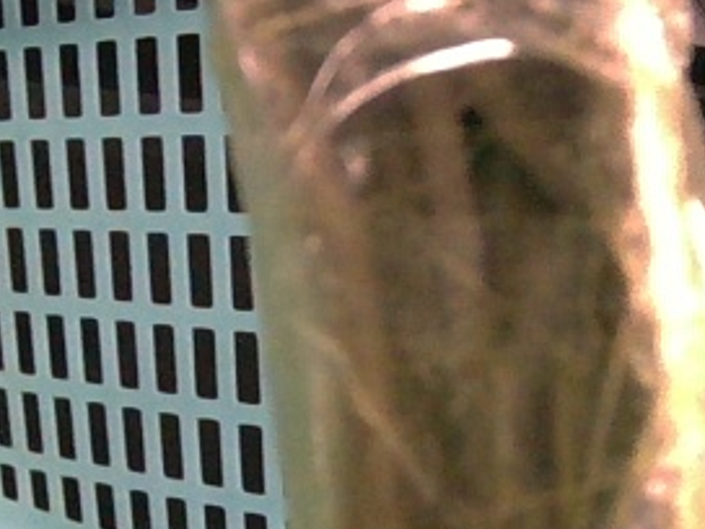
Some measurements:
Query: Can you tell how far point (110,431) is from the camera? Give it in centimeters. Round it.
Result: 31 cm
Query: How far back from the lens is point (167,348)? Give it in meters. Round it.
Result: 0.30 m
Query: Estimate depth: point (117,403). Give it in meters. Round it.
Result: 0.31 m
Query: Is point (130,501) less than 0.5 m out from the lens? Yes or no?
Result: Yes
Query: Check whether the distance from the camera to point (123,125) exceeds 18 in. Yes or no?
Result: No
